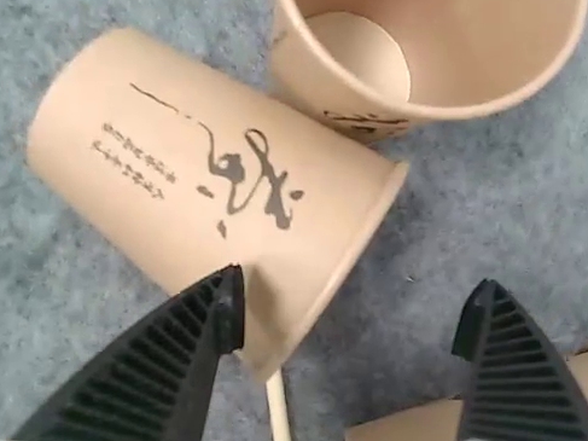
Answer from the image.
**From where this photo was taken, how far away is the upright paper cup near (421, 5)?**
18.7cm

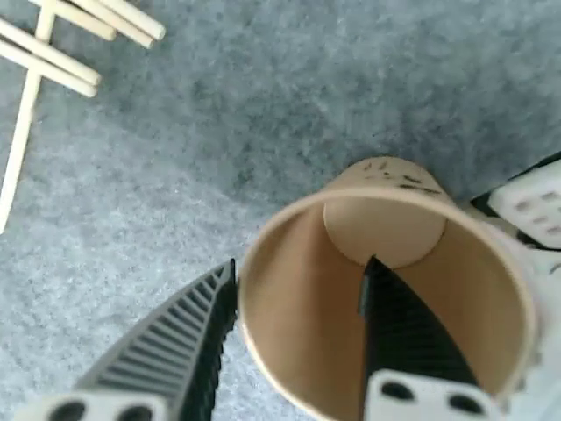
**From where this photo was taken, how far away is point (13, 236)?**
21.1cm

